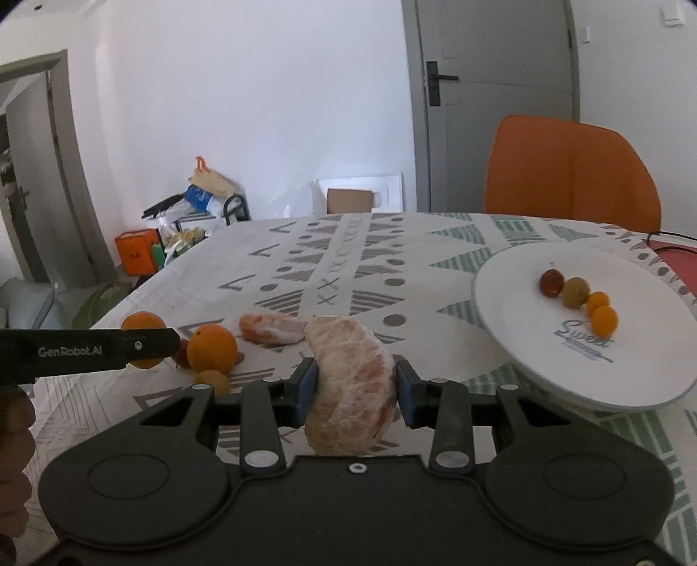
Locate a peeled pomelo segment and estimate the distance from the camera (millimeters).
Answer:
(351,385), 121 millimeters

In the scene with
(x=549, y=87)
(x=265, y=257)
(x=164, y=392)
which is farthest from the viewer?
(x=549, y=87)

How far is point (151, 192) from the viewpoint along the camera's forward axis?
6.437 feet

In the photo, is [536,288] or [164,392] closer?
[164,392]

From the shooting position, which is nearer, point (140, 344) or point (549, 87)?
point (140, 344)

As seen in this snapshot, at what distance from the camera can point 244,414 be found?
7.4 cm

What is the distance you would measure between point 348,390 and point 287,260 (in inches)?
11.57

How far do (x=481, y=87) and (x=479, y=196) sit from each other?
1.896ft

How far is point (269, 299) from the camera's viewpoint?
31.2cm

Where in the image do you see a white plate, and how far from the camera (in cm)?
(545,348), 21.3 cm

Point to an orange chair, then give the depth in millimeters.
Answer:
[571,170], 616 millimeters

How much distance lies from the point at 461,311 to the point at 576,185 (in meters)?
0.616

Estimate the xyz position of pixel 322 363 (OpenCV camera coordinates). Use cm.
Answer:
(-1.5, 3.2, 13.4)

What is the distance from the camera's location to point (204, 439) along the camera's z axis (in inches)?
2.64

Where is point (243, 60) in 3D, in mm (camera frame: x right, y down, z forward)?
(-650, -1286, 1423)

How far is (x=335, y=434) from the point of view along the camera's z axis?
4.34 inches

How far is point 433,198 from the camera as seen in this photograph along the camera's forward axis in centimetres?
164.8

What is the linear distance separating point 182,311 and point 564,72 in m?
1.857

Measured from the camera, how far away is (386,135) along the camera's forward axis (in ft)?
5.034

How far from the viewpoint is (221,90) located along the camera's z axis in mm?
1532
